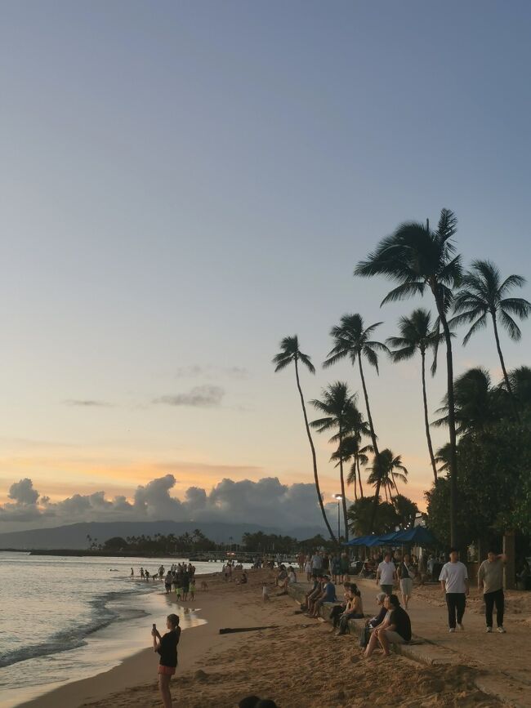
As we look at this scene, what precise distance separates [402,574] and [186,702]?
9054mm

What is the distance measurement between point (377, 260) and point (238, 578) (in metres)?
37.6

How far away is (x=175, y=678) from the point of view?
1220 centimetres

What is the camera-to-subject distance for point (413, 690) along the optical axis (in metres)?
8.53

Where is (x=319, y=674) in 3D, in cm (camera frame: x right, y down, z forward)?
(79, 471, 1062)

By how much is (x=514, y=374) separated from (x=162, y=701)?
41668 millimetres

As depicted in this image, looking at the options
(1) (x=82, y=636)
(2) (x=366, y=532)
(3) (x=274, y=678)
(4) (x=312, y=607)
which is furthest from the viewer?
(2) (x=366, y=532)

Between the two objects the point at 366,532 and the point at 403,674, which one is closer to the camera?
the point at 403,674

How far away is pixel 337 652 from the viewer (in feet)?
40.3

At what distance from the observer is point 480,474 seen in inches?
1120

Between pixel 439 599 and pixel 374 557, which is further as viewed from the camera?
pixel 374 557

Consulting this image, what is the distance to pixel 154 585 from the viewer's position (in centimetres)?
6378

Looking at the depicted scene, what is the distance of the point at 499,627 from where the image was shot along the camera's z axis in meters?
12.7

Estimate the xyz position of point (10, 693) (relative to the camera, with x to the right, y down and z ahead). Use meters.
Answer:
(-4.74, 6.31, 13.44)

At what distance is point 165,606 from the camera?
3622 centimetres

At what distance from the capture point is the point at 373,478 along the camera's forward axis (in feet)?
253

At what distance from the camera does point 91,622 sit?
28.6 meters

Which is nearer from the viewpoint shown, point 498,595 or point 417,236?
point 498,595

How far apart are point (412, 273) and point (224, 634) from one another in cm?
1417

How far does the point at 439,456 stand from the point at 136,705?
150 feet

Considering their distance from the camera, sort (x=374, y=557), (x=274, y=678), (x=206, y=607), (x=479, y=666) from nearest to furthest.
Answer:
1. (x=479, y=666)
2. (x=274, y=678)
3. (x=206, y=607)
4. (x=374, y=557)

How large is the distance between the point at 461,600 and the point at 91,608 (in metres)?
27.9

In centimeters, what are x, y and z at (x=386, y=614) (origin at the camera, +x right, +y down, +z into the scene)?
(191, 410, 1140)
